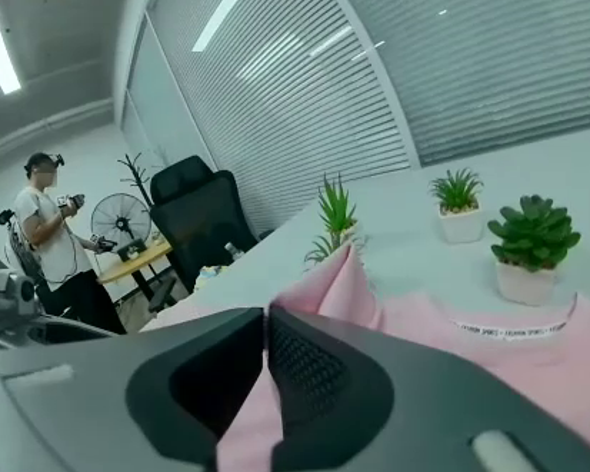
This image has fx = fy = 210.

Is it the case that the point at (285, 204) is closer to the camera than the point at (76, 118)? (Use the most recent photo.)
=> yes
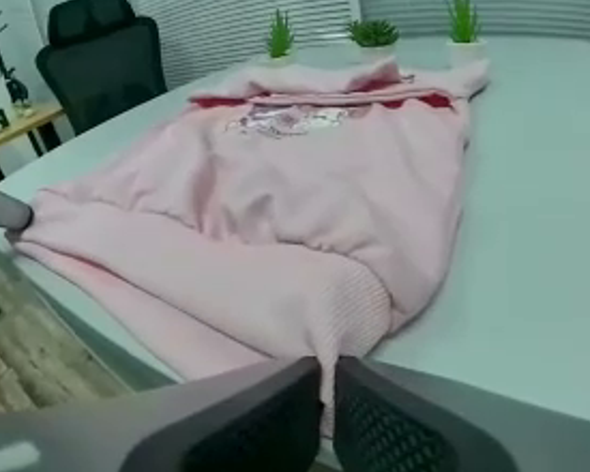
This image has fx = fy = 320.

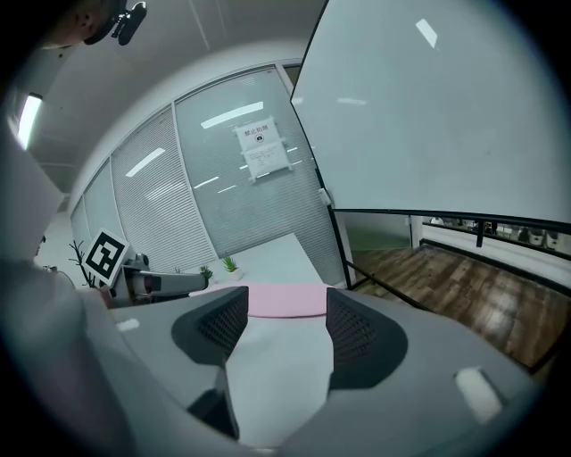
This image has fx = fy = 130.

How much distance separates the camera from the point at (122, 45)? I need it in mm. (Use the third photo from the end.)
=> 1186
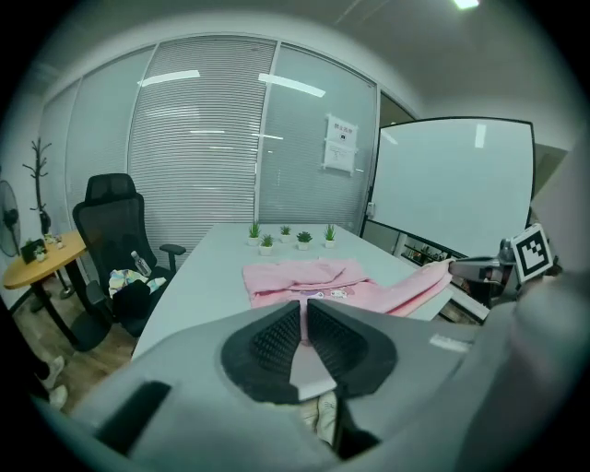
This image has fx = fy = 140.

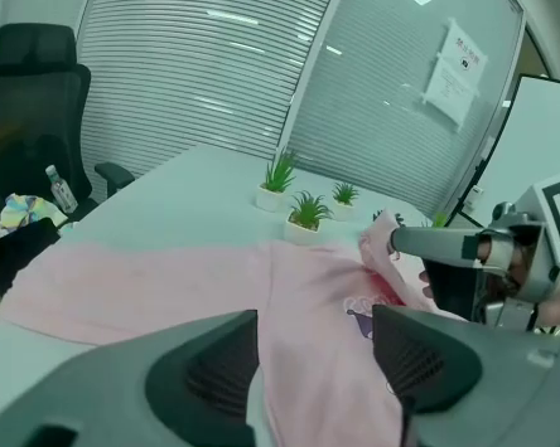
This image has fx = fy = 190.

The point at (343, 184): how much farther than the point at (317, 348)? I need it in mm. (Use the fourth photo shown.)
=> 1156
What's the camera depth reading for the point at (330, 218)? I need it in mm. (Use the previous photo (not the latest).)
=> 1322
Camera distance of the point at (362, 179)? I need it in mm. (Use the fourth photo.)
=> 1307
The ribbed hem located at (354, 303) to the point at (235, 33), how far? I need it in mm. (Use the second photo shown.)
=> 1322
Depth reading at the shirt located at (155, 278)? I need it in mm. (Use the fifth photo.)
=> 196
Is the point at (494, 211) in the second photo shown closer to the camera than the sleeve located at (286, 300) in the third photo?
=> yes
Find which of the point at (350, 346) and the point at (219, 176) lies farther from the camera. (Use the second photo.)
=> point at (219, 176)
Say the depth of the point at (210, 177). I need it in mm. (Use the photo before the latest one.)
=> 868
